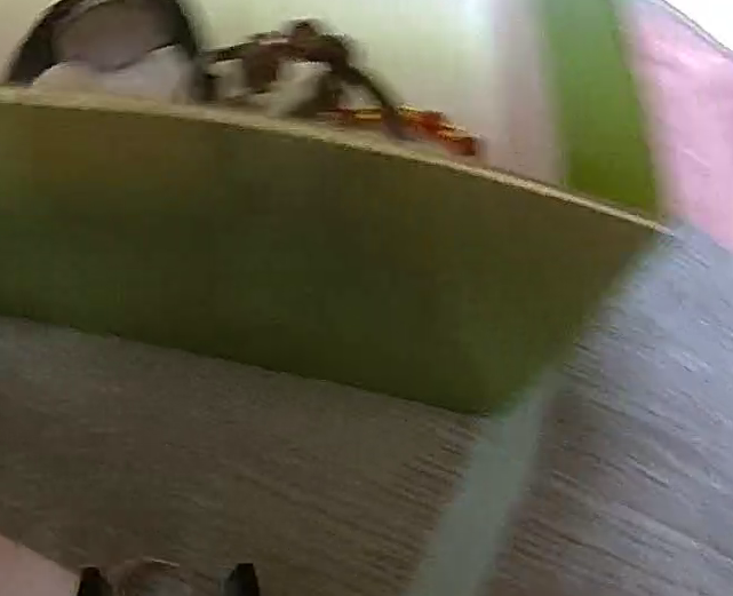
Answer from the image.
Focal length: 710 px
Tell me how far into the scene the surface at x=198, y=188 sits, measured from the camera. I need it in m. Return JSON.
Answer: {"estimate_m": 0.101}
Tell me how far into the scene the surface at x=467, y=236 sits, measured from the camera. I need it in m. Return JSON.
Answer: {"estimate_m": 0.104}
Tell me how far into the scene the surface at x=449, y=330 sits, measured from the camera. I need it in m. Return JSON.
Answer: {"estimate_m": 0.127}
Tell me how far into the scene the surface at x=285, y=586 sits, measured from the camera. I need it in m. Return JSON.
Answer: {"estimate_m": 0.129}
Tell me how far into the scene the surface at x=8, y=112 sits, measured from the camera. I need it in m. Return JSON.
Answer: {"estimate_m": 0.087}
